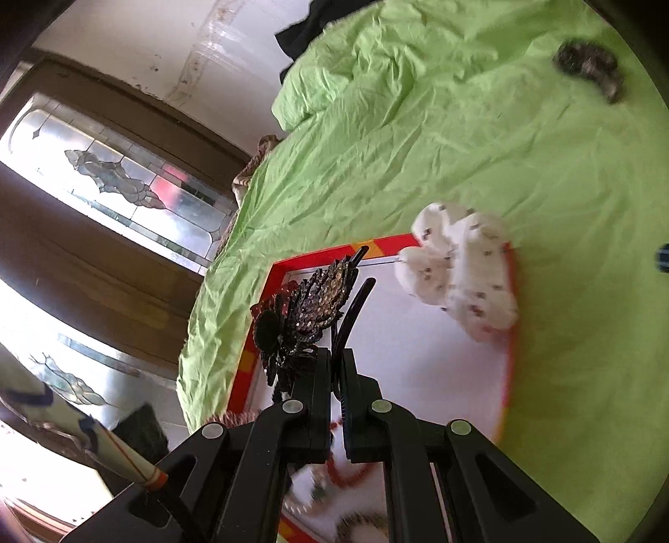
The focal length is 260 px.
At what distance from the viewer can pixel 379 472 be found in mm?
142

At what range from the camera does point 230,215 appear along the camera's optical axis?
1032mm

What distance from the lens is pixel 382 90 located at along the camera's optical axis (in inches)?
12.41

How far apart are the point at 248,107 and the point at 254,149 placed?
230mm

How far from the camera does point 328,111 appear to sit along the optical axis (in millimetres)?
366

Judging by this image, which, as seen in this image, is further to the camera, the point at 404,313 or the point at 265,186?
the point at 265,186

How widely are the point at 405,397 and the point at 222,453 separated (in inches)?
5.28

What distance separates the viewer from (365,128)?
35.0 centimetres

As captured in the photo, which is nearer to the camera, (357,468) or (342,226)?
(357,468)

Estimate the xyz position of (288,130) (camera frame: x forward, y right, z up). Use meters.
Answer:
(0.549, -0.103, 0.396)

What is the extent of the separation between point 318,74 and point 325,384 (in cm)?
53.9

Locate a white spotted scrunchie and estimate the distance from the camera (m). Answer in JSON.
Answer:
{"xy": [460, 276], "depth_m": 0.118}

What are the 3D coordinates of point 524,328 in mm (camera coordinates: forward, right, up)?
(125, 121, -24)

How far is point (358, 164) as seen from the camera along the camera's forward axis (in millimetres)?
332

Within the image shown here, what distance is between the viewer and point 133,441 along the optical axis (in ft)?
0.340

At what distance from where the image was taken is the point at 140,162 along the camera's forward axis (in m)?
0.736

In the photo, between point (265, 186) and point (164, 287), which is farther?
point (164, 287)

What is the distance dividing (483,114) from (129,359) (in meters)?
1.211
